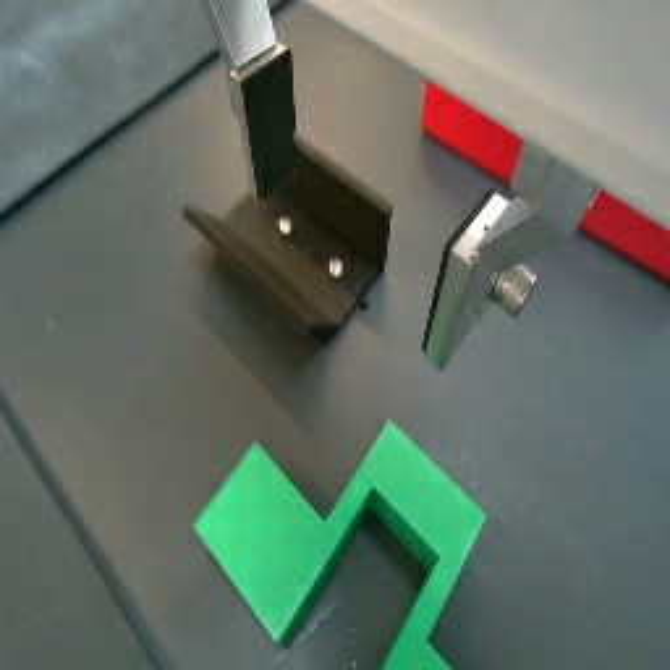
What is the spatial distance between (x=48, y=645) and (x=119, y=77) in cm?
35.2

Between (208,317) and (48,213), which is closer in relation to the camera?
(208,317)

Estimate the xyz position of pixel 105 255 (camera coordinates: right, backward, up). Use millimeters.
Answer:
(-176, -321, 47)

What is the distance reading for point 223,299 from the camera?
30.1 cm

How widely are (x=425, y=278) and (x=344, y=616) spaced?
0.596ft

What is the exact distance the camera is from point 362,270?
30.1cm

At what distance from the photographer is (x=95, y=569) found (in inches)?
8.63

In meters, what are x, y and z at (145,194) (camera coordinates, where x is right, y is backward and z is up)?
(-0.156, -0.348, 0.090)

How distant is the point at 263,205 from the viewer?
329 mm

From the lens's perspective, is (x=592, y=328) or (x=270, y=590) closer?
(x=270, y=590)

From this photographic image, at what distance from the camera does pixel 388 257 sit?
12.38 inches

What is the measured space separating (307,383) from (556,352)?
171mm

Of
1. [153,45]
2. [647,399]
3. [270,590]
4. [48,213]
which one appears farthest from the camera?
[153,45]

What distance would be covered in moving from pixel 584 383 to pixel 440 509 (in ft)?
0.440

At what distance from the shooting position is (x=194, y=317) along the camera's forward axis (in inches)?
11.61

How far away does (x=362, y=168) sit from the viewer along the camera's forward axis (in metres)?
0.356

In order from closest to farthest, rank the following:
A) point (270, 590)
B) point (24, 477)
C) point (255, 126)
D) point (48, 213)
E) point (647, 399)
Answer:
1. point (255, 126)
2. point (270, 590)
3. point (24, 477)
4. point (647, 399)
5. point (48, 213)

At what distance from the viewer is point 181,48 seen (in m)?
0.404

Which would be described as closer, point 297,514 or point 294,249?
point 297,514

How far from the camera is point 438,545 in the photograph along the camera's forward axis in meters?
0.200

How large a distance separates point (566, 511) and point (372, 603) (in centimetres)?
11.9

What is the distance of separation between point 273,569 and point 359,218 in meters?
0.179

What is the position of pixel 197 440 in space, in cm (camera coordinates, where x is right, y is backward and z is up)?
(-8.2, -25.6, -5.0)
